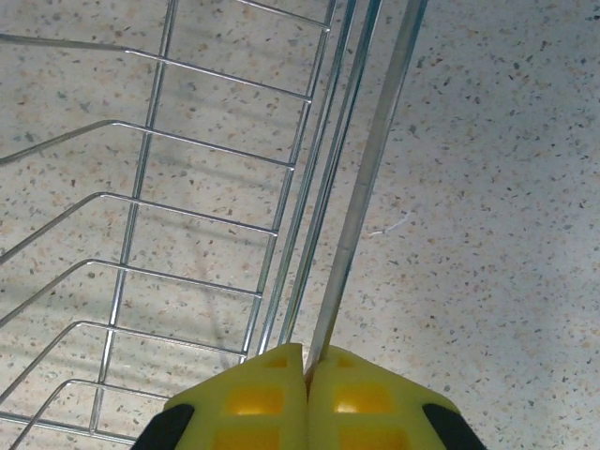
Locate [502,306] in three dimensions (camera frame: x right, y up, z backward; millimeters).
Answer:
(110, -42, -198)

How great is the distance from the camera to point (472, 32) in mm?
176

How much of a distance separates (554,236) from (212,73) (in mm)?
195

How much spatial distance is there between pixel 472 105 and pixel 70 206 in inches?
8.20

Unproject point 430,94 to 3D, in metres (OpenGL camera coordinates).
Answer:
(0.064, 0.066, -0.180)

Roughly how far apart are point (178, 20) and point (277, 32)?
0.047m

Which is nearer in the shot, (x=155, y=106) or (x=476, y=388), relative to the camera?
(x=155, y=106)

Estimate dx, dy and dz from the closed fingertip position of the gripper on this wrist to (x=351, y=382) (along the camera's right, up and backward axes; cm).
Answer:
(0.8, 0.5, 2.2)

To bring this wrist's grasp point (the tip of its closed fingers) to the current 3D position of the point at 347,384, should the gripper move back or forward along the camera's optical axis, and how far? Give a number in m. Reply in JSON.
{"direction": "back", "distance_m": 0.023}

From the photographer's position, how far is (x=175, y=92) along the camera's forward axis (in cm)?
17.7

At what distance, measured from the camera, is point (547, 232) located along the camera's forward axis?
0.193 metres

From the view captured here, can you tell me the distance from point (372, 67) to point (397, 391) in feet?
0.510

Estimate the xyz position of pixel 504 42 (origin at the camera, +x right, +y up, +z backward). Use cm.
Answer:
(9.9, 9.1, -17.7)

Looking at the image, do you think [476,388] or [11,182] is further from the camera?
[476,388]

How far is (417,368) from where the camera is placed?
0.667 feet

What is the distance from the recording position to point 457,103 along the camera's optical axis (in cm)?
18.1

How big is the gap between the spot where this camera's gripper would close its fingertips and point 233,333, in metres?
0.113

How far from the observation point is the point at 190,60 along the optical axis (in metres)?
0.175

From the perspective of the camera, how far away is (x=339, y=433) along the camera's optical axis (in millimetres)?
56

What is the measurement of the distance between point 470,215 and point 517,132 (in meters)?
0.047

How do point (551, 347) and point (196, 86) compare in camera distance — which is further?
point (551, 347)

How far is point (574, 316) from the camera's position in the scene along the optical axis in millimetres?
200

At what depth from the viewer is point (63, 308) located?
193mm

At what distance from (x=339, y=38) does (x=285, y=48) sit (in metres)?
0.026

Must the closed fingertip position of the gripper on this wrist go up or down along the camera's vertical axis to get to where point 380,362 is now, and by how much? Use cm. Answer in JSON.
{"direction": "down", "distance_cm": 3.9}
